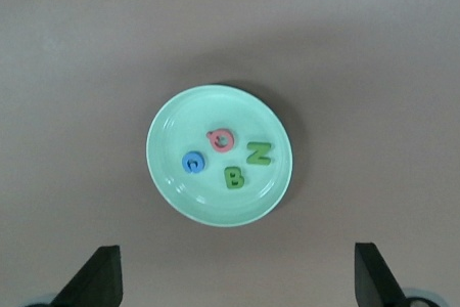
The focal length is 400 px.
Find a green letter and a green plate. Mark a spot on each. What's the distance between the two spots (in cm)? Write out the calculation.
Green letter: pixel (260, 148), depth: about 53.0 cm
Green plate: pixel (219, 182), depth: about 55.6 cm
Difference in the image plane: about 7.7 cm
Depth difference = 55.6 - 53.0 = 2.6 cm
Distance = sqrt(difference in the image plane^2 + depth difference^2) = sqrt(7.7^2 + 2.6^2) = 8.1 cm
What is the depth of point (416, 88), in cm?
48.4
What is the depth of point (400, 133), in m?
0.502
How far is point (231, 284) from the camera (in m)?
0.602
